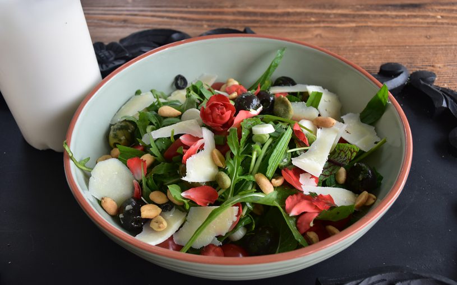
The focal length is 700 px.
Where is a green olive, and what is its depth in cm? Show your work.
Pixel: (121, 134)
Endpoints: (109, 143), (134, 125)
Size in pixels = sqrt((134 - 109)**2 + (143 - 125)**2) = 31 px
True size ~ 2.2 cm
Distance = focal length * true size / size in pixels = 700 * 2.2 / 31 = 49.7 cm
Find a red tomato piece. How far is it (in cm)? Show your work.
Pixel: (234, 251)
Endpoints: (220, 247), (248, 255)
Size in pixels = sqrt((248 - 220)**2 + (255 - 247)**2) = 29 px
True size ~ 1.9 cm
Distance = focal length * true size / size in pixels = 700 * 1.9 / 29 = 45.9 cm
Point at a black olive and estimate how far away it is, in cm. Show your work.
Pixel: (132, 215)
Endpoints: (130, 197), (134, 234)
Size in pixels = sqrt((134 - 130)**2 + (234 - 197)**2) = 37 px
True size ~ 2.4 cm
Distance = focal length * true size / size in pixels = 700 * 2.4 / 37 = 45.4 cm
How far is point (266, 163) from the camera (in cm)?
46.8
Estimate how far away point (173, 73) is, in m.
0.564
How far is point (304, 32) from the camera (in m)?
0.682
